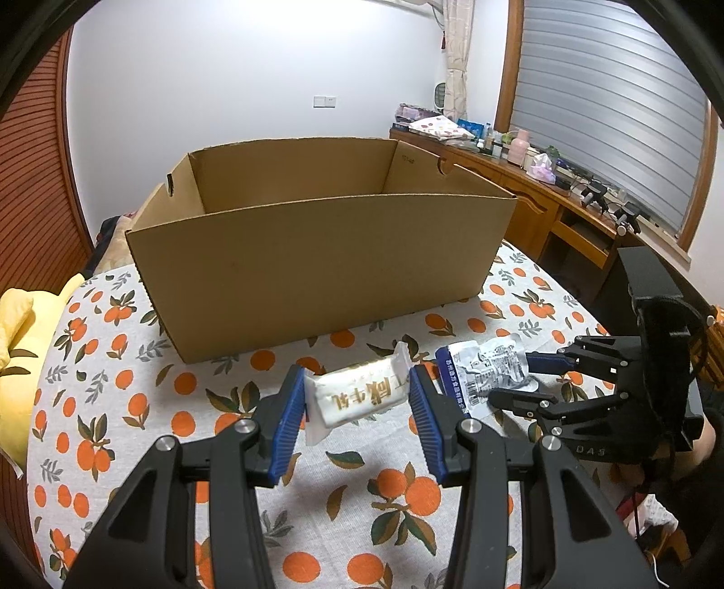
Tell me the distance from the viewpoint to the wooden desk at pixel (534,190).
Roughly 43.4 inches.
Estimate, in the real 3D scene, the distance from the wooden desk at pixel (534,190) to the orange-print tablecloth at pixel (136,399).
60.6 inches or so.
For this image, determine the depth of the orange-print tablecloth at pixel (136,399).
About 6.2 inches.
distance from camera to the open cardboard box at pixel (317,267)?
7.1 inches or so.
Depth to the point at (208,388), please.
Roughly 7.1 inches.
How far does the point at (352,378) lie from the point of view of this shot?
The point at (352,378) sits about 4.4 inches away.
Report the depth value at the point at (558,163).
Somewhere near 47.8 inches.
